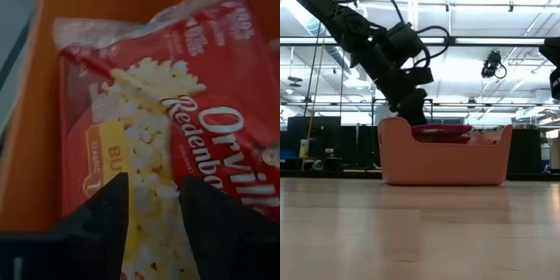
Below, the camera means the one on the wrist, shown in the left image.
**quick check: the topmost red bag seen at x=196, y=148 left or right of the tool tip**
Right.

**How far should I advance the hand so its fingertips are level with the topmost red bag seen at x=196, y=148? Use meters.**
About 0.006 meters.

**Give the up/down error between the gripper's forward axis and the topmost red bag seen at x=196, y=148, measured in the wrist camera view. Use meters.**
0.015 meters up.

